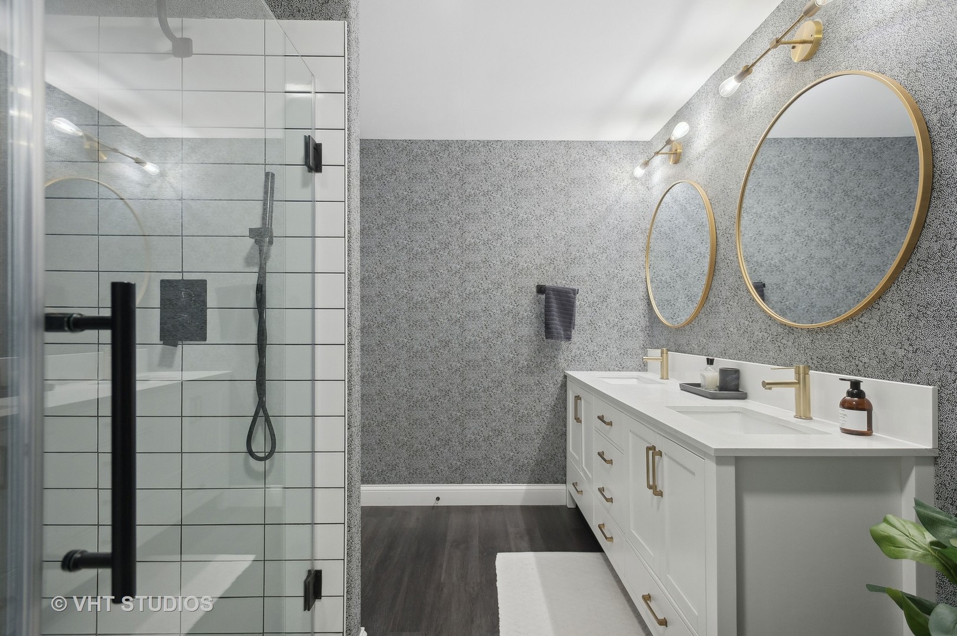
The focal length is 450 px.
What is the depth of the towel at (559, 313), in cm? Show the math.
Endpoints: (561, 286), (556, 340)
True size ≈ 34.6 cm
Size in pixels = sqrt((561 - 556)^2 + (340 - 286)^2) = 54 px
Depth = focal length * true size / size in pixels = 450 * 34.6 / 54 = 288.3 cm
